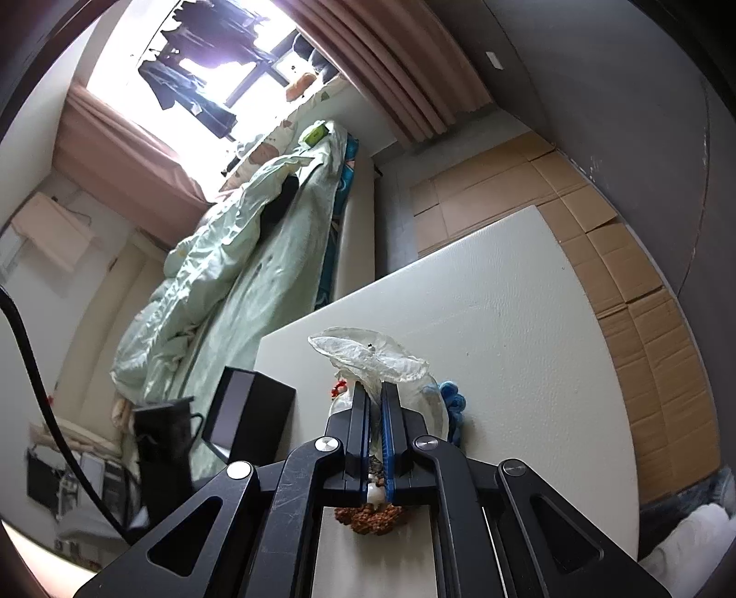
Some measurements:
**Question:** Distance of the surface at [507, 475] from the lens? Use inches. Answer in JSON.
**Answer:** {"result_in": 2.4}

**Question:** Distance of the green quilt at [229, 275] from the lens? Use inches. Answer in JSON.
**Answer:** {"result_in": 29.0}

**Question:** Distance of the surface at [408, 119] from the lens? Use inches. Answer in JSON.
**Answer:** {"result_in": 48.6}

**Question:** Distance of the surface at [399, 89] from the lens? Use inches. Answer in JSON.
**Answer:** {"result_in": 42.7}

